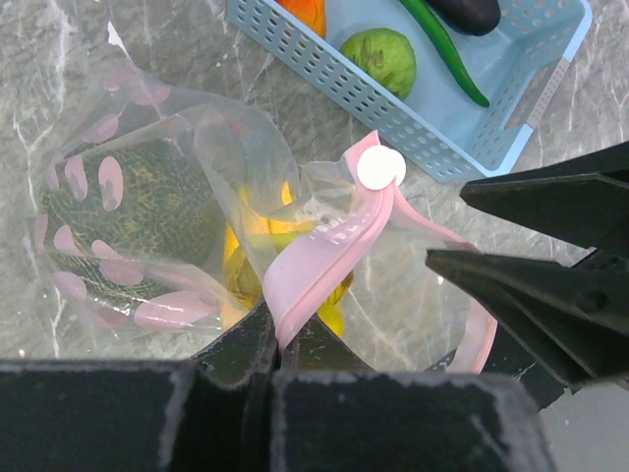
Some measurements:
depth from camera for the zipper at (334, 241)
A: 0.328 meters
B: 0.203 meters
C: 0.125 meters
C
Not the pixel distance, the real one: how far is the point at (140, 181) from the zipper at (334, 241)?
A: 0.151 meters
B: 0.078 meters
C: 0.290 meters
C
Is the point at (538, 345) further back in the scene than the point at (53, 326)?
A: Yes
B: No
B
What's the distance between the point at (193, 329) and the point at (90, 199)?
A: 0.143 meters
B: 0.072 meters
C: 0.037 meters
A
